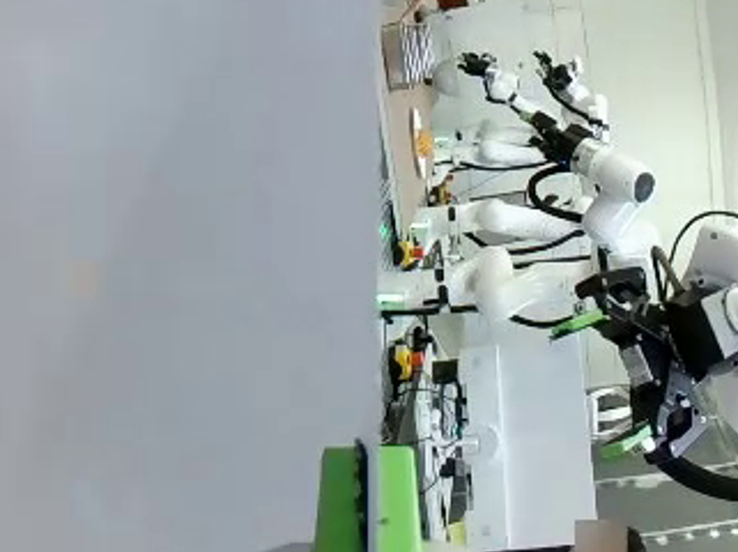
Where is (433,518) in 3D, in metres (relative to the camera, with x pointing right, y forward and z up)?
(0.200, 2.461, -0.739)

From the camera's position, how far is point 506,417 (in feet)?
8.014

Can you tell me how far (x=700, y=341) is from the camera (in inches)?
24.22

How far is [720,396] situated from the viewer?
29.56 inches

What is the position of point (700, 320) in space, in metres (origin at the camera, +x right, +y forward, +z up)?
(0.258, 0.614, -0.037)

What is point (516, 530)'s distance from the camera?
7.623 feet

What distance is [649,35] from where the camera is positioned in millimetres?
5103

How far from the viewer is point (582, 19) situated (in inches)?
202.81

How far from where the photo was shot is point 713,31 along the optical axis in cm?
487.7

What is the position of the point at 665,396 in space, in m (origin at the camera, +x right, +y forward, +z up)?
(0.228, 0.608, -0.094)

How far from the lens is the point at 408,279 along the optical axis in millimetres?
2360

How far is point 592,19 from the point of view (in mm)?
5144
